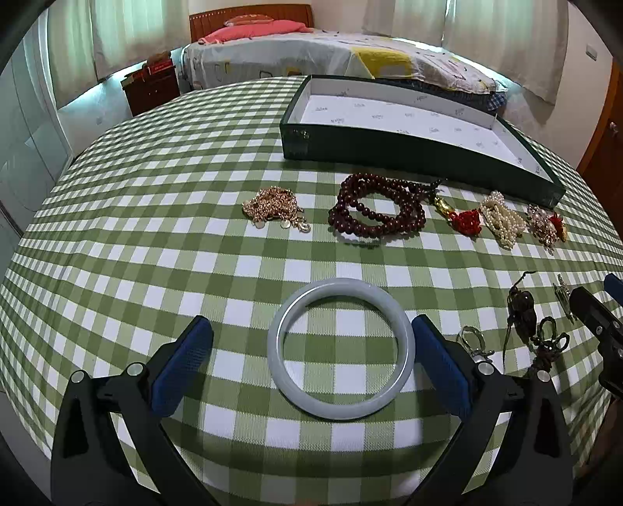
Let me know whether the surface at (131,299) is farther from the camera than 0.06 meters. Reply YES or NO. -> YES.
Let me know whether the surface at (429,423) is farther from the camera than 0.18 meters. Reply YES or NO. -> NO.
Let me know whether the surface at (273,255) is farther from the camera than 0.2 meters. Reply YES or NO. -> NO.
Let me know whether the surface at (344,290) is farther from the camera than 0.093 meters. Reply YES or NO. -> YES.
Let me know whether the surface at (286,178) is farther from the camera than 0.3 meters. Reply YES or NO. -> NO.
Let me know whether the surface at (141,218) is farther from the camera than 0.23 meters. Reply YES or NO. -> NO.
